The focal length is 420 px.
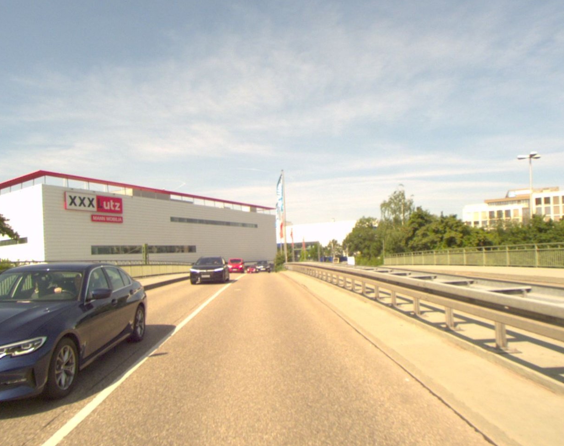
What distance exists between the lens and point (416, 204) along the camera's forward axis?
4414 cm

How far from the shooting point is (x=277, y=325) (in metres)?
9.12

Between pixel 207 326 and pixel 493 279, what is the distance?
567 inches

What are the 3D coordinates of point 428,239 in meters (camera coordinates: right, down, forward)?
(12.63, 1.60, 37.24)

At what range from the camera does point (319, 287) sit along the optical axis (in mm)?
16572

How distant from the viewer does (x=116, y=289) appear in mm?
6940

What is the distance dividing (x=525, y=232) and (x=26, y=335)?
145 ft

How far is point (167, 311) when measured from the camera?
1186 centimetres

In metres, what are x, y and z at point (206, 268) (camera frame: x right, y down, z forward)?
(-4.14, 2.48, 22.24)

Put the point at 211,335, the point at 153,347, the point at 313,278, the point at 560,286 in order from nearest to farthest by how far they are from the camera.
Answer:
1. the point at 153,347
2. the point at 211,335
3. the point at 560,286
4. the point at 313,278

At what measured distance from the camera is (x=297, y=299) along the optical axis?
542 inches

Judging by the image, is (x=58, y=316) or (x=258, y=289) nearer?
(x=58, y=316)

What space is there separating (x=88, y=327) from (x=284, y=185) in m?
43.3

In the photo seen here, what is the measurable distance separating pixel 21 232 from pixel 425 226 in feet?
103

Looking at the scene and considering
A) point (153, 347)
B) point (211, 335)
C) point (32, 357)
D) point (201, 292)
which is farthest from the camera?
point (201, 292)

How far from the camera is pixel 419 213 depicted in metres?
40.0

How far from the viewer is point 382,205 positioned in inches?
1806

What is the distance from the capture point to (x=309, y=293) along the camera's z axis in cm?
1566

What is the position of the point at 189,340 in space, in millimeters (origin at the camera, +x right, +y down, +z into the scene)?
(-1788, 2254, 7786)

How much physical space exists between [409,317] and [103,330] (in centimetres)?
551

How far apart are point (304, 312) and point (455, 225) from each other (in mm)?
29815

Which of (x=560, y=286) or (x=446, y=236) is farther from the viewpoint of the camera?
(x=446, y=236)
